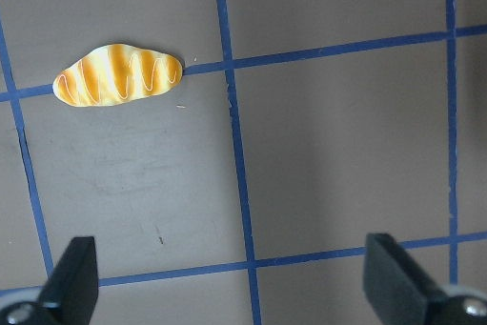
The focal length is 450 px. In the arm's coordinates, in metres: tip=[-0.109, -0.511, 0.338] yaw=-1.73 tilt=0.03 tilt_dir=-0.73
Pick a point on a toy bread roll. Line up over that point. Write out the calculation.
Toy bread roll: at (116, 74)
Spot straight below the gripper: (211, 114)
Gap right in the picture ≈ -0.097 m
Gap up in the picture ≈ 0.046 m
Picture right, in the arm's axes = (cos(yaw), sin(yaw)) = (cos(-1.73), sin(-1.73)) = (-0.159, -0.987)
Picture up, in the arm's axes = (-sin(yaw), cos(yaw)) = (0.987, -0.159)
Move = gap right × picture right + gap up × picture up = -0.097 × (-0.159, -0.987) + 0.046 × (0.987, -0.159) = (0.061, 0.088) m
Goal = tip + move = (-0.109, -0.511) + (0.061, 0.088) = (-0.048, -0.423) m
Distance to move = √(0.061² + 0.088²) = 0.107 m
Lined up already (within 0.02 m)? 0.107 ≥ 0.02, so no
